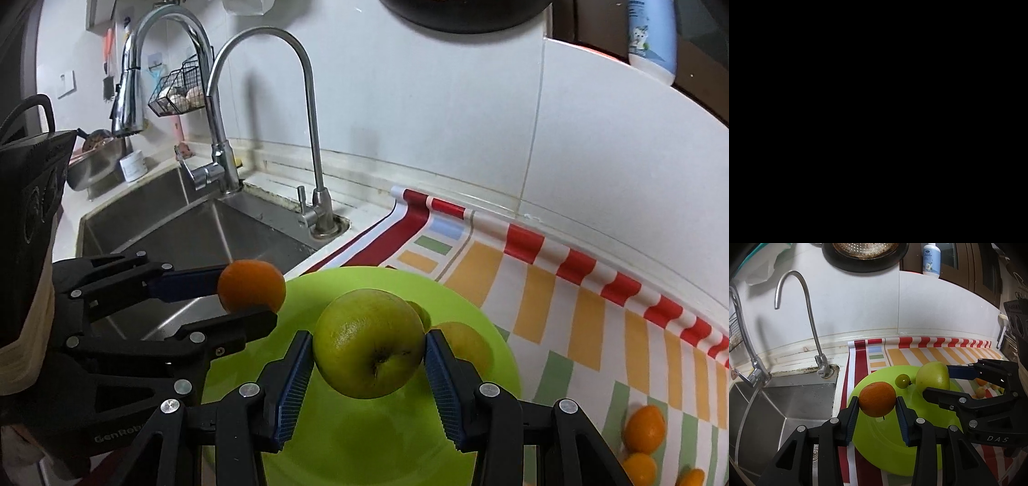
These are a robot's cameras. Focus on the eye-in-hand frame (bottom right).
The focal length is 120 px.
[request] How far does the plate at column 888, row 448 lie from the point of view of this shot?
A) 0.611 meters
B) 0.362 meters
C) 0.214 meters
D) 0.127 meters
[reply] D) 0.127 meters
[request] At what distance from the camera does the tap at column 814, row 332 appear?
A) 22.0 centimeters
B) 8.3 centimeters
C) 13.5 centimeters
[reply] A) 22.0 centimeters
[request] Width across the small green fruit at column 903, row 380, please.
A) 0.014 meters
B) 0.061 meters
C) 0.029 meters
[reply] C) 0.029 meters
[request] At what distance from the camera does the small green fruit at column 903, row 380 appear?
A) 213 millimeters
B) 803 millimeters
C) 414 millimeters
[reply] A) 213 millimeters
